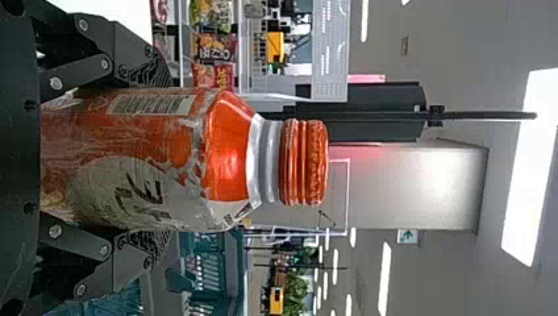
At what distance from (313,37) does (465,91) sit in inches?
75.58

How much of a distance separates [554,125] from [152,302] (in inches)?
86.24

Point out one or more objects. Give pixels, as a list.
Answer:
- orange cap (303,162)
- orange-labelled bottle (227,158)

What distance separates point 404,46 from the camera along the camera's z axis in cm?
406.9

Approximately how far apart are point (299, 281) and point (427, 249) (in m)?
4.696

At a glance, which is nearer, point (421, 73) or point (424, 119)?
point (424, 119)

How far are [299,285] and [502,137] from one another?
20.623 ft

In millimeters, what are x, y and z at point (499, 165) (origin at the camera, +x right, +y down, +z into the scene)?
(1675, 64, 2145)

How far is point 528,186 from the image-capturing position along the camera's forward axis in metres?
1.780

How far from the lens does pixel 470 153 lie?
2271 mm

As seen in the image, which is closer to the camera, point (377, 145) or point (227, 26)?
point (227, 26)

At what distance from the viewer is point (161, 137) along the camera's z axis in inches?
4.69

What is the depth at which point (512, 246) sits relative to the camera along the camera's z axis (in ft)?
6.197

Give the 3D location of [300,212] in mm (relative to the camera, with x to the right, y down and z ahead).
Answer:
(184, 475, 2431)

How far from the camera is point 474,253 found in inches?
94.45

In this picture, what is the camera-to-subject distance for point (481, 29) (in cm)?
249.4

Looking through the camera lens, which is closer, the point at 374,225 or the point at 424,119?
the point at 424,119

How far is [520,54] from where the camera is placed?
6.707 ft
